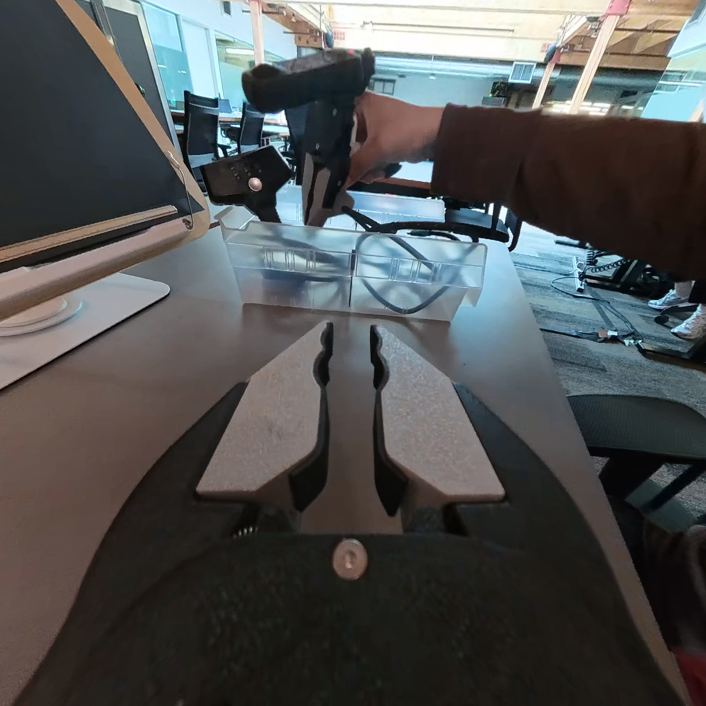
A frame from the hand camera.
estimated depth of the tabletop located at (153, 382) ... 25.3 centimeters.
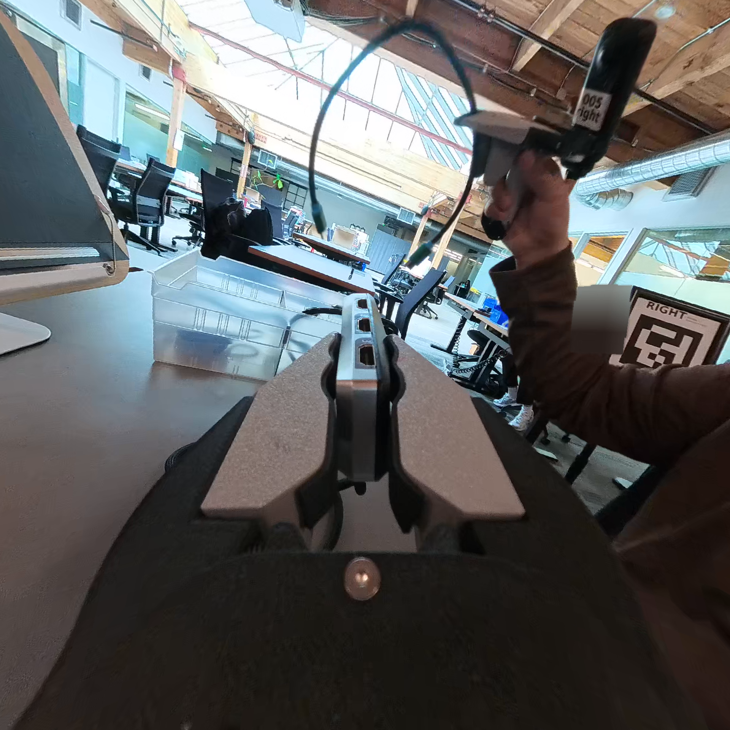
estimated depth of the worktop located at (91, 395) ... 26.6 centimeters.
